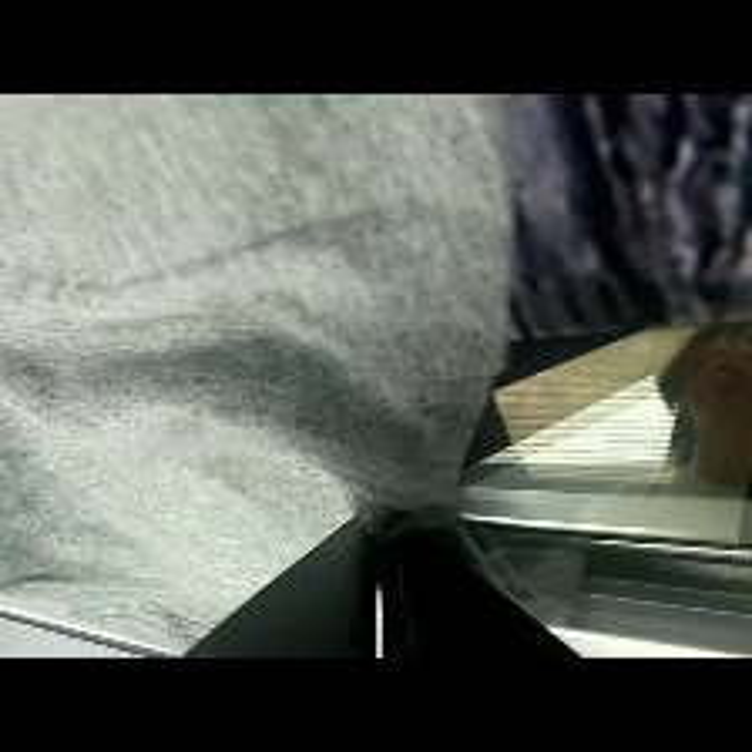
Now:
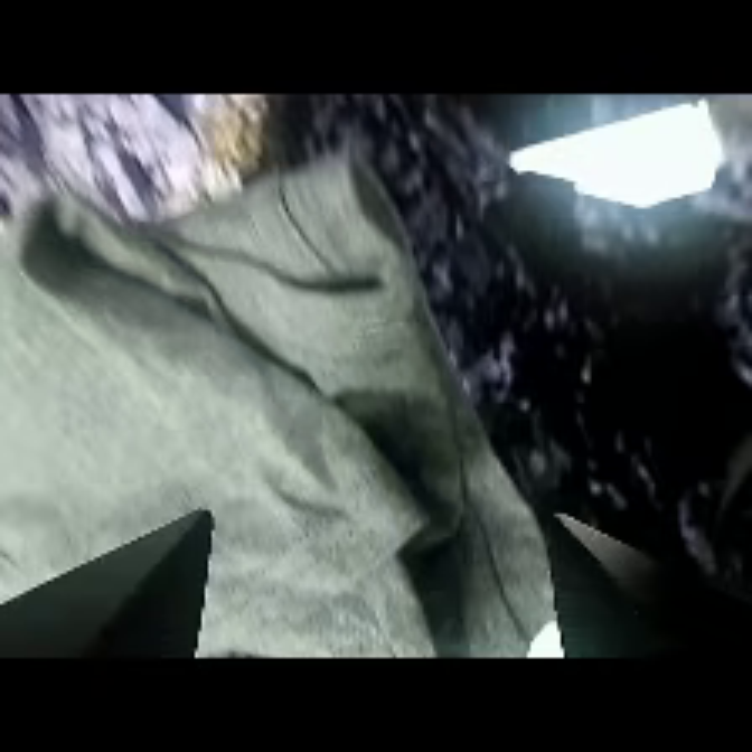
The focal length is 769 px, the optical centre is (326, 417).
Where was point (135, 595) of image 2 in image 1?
on the gripper
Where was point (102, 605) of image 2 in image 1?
on the gripper
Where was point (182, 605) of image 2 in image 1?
on the gripper
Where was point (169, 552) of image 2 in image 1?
on the gripper
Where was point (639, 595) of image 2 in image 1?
on the gripper
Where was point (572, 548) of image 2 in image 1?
on the gripper
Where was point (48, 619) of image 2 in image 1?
on the gripper
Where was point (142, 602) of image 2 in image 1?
on the gripper
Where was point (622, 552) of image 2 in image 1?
on the gripper
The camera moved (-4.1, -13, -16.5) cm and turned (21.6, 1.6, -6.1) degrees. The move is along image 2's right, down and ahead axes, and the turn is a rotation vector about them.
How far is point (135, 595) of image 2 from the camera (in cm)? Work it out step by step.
Match in image 1: it moves with the camera, so can't triangulate
Estimated depth ≈ 12.4 cm
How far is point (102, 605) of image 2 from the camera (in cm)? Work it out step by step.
Match in image 1: it moves with the camera, so can't triangulate
Estimated depth ≈ 11.5 cm
